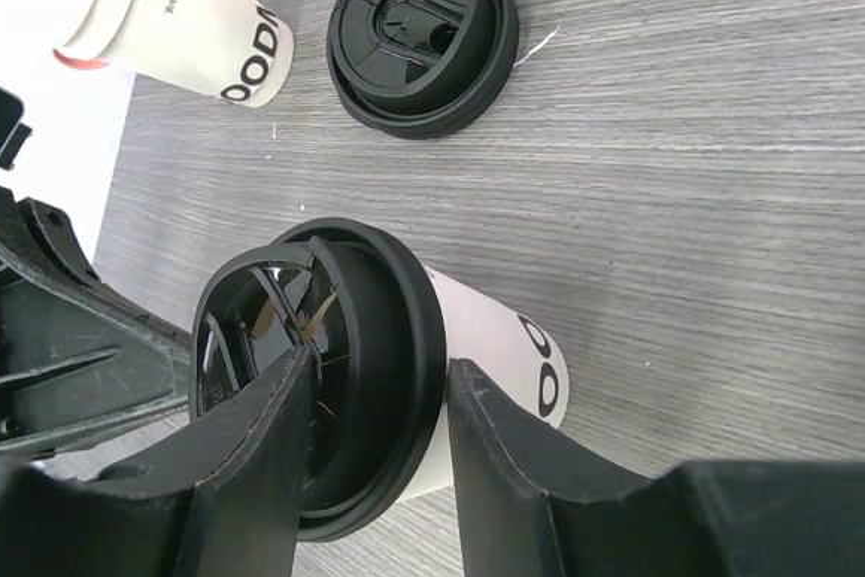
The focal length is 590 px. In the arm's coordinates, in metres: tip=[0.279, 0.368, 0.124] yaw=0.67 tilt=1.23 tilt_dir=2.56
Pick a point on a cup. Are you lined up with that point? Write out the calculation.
Cup: pixel (336, 288)
Where the gripper would land if lowered vertically: (378, 376)
Error right in the image ≈ 0.001 m
Error up in the image ≈ 0.020 m
Image right, in the arm's axes = (cos(yaw), sin(yaw)) = (cos(0.67), sin(0.67)) = (0.784, 0.621)
Image up, in the arm's axes = (-sin(yaw), cos(yaw)) = (-0.621, 0.784)
Move = error right · image right + error up · image up = 0.001 · (0.784, 0.621) + 0.020 · (-0.621, 0.784) = (-0.012, 0.016) m
Goal = tip + move = (0.279, 0.368) + (-0.012, 0.016) = (0.267, 0.384) m
Distance to move = √((-0.012)² + 0.016²) = 0.02000 m
Lined up (within 0.02 m)? 0.02000 ≥ 0.02, so no
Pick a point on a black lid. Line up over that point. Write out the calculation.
Black lid: pixel (425, 27)
Where the gripper would land if lowered vertically: (378, 376)
Error right in the image ≈ -0.034 m (measured parallel to the ground, though from here the point appears right of the landing spot)
Error up in the image ≈ 0.161 m
Image right, in the arm's axes = (cos(yaw), sin(yaw)) = (cos(0.67), sin(0.67)) = (0.784, 0.621)
Image up, in the arm's axes = (-sin(yaw), cos(yaw)) = (-0.621, 0.784)
Move = error right · image right + error up · image up = -0.034 · (0.784, 0.621) + 0.161 · (-0.621, 0.784) = (-0.127, 0.105) m
Goal = tip + move = (0.279, 0.368) + (-0.127, 0.105) = (0.152, 0.473) m
Distance to move = √((-0.127)² + 0.105²) = 0.165 m
Lined up already (within 0.02 m)? 0.165 ≥ 0.02, so no
